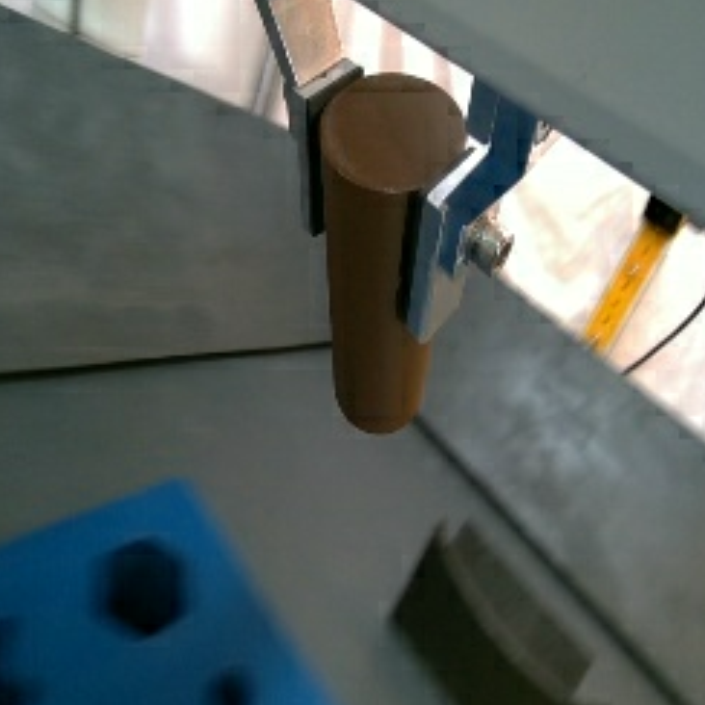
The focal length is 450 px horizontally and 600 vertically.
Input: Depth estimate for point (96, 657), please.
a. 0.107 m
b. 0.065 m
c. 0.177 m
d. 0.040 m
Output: c
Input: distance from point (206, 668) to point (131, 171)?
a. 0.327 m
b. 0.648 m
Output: a
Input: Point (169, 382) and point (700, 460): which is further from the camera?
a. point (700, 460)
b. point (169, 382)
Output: a
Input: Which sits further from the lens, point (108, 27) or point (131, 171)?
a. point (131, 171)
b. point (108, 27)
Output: b
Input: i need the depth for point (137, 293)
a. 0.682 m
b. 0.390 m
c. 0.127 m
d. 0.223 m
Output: b
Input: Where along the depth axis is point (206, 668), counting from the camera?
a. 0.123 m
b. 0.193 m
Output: b
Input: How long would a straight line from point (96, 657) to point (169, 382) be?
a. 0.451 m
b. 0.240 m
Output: b
